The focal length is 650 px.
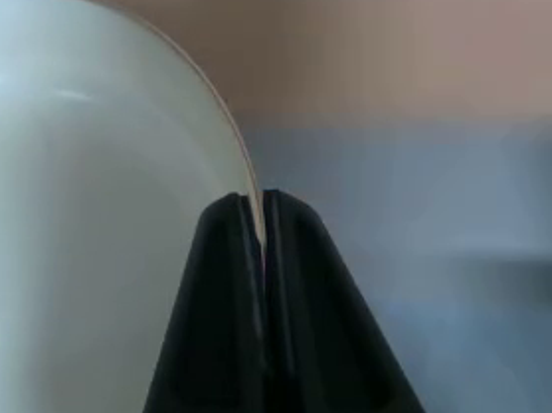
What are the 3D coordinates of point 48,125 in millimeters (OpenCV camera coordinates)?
(-59, -21, 163)

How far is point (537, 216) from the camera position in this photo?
49.9 centimetres

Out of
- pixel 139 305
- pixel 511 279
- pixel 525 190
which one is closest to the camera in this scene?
pixel 139 305

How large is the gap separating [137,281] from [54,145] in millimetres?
43

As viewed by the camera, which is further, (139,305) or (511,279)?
(511,279)

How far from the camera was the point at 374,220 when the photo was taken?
1.743ft

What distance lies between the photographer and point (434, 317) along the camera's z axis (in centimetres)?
88.1

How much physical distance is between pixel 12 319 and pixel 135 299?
0.033 metres

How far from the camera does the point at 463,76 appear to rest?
164 millimetres

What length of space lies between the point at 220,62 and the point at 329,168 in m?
0.374

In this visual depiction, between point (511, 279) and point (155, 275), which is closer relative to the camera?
point (155, 275)

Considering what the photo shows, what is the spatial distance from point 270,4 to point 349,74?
0.032 meters

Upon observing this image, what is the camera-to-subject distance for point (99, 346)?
14.9 centimetres

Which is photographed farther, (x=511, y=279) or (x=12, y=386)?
(x=511, y=279)

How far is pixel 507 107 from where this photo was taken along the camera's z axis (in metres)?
0.160

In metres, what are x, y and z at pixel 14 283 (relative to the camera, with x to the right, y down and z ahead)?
(-0.066, 0.019, 0.157)

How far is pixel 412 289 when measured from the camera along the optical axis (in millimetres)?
780

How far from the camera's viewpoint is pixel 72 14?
5.97 inches

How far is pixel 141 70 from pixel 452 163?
1.361 ft

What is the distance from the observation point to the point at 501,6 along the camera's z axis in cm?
16.8

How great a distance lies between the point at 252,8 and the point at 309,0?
16 millimetres

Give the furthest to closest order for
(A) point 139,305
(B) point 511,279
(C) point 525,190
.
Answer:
(B) point 511,279 → (C) point 525,190 → (A) point 139,305

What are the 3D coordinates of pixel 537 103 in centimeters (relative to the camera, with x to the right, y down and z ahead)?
(6.0, -2.4, 15.8)
